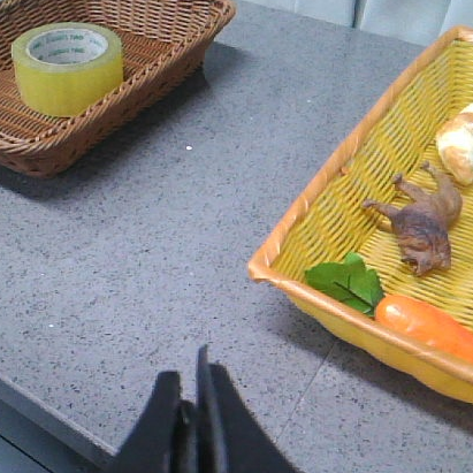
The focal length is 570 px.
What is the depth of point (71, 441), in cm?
36.5
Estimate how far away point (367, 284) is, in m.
0.37
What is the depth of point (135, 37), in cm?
70.6
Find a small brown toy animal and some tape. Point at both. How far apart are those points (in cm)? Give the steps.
Small brown toy animal: pixel (420, 224), depth ≈ 41.9 cm
Tape: pixel (67, 63), depth ≈ 59.7 cm
Difference across the image ≈ 34.6 cm
Depth difference = 59.7 − 41.9 = 17.8 cm
Distance = √(difference across the image² + depth difference²) = √(34.6² + 17.8²) = 38.9 cm
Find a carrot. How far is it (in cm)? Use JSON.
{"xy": [410, 317], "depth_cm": 35.5}
